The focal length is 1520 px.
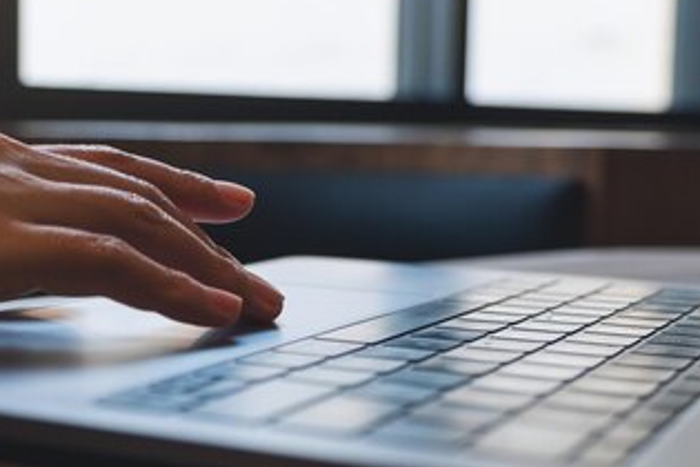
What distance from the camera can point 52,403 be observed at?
532 millimetres

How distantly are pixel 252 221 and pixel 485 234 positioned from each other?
1.02 ft

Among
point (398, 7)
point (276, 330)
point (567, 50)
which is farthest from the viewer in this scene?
point (567, 50)

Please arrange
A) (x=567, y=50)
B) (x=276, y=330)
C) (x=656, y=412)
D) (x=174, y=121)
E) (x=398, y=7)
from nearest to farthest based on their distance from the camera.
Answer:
(x=656, y=412) < (x=276, y=330) < (x=174, y=121) < (x=398, y=7) < (x=567, y=50)

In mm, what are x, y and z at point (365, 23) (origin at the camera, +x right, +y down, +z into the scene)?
(33, -464, 3393)

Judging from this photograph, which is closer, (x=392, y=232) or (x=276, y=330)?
(x=276, y=330)

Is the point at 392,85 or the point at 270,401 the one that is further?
the point at 392,85

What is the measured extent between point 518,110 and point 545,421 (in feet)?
10.8

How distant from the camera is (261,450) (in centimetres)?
48

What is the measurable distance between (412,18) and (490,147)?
5.03ft

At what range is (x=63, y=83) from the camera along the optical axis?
254cm

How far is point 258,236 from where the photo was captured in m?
1.85

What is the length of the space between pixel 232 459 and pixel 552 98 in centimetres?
348

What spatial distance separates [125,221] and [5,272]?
0.07 metres

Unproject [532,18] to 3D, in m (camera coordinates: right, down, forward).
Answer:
(0.46, -0.54, 3.90)

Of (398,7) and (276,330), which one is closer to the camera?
(276,330)

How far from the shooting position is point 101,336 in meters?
0.68

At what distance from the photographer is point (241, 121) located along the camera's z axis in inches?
118

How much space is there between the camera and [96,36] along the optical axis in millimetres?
2713

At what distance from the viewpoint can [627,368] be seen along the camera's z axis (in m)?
0.61

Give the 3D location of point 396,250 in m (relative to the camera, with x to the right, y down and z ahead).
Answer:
(0.06, 0.02, 1.96)

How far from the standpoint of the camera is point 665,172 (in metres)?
2.12

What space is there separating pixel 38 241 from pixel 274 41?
2485 mm
